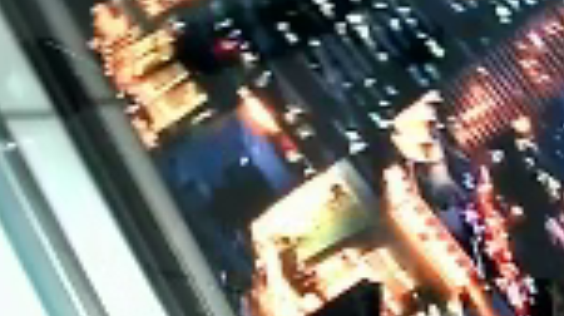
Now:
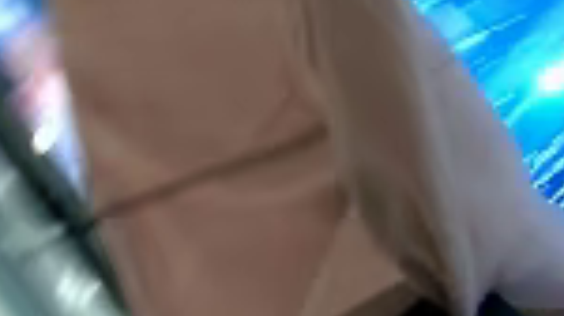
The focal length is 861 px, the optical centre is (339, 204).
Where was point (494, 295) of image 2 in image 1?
on the gripper
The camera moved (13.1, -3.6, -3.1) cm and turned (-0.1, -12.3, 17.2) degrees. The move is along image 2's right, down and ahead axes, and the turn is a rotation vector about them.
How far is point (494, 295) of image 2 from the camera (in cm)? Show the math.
Same point in image 1: it moves with the camera, so can't triangulate
Depth by eye: about 15.6 cm
